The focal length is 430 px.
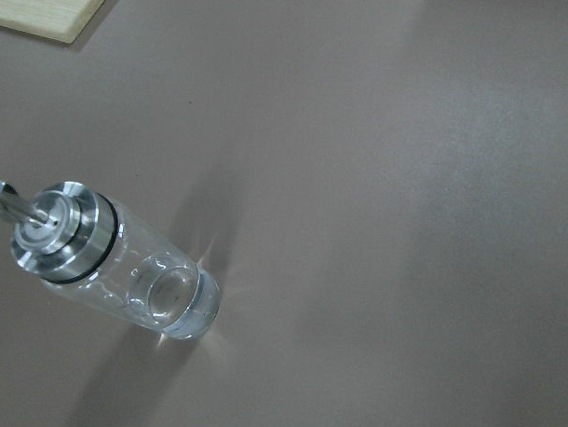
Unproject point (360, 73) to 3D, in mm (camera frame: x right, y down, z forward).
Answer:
(76, -138, 424)

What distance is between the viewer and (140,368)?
35.3 centimetres

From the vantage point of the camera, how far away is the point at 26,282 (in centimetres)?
40.9

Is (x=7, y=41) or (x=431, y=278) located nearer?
(x=431, y=278)

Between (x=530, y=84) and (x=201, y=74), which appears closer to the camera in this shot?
(x=530, y=84)

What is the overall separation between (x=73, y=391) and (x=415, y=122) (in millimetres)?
375

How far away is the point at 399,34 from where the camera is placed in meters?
0.434

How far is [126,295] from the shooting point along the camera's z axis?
0.252m

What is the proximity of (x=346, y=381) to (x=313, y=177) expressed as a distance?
17.3cm

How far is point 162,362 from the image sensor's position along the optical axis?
0.351 metres

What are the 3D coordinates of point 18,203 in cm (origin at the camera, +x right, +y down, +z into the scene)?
(-12.3, -0.5, 19.9)

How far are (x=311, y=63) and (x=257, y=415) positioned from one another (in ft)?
1.085

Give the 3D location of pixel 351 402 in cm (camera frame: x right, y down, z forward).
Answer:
(4.9, 13.6, 31.1)

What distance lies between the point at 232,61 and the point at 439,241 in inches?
11.31

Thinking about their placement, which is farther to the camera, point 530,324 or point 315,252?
point 315,252

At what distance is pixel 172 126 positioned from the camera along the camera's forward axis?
0.448 metres

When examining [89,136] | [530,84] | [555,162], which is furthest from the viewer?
[89,136]

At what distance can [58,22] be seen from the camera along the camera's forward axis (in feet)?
1.750

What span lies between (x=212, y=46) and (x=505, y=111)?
0.309m

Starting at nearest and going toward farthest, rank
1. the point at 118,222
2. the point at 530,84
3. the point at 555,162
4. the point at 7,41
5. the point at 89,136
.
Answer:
1. the point at 118,222
2. the point at 555,162
3. the point at 530,84
4. the point at 89,136
5. the point at 7,41

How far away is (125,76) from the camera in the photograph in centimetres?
49.2

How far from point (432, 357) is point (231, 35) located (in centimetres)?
38.6

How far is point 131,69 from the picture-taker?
0.495 metres
